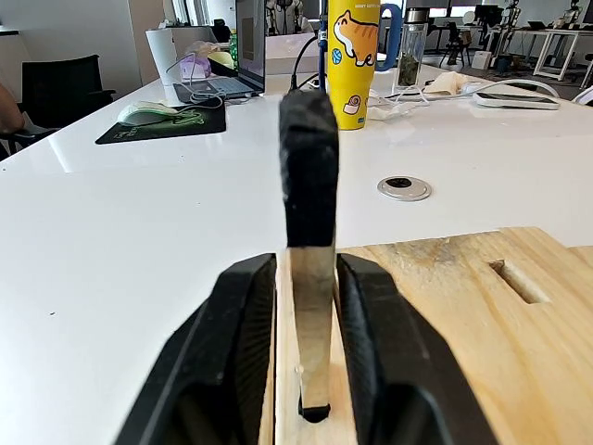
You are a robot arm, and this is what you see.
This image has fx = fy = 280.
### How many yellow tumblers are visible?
One yellow tumbler.

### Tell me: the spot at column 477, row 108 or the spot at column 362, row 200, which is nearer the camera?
the spot at column 362, row 200

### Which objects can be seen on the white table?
The table holds a wooden board, a narrow wooden piece with black ends, a computer mouse on a black mat, a laptop, a yellow tumbler, a clear bottle and some cables, among other items.

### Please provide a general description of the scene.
A black gripper is positioned over a white table in an office or laboratory, with a narrow wooden piece with black ends upright between its jaws. A flat wooden board with a rectangular slot lies to the right. Farther back on the table are a computer mouse, a laptop and a yellow tumbler, with further desks and chairs in the background.

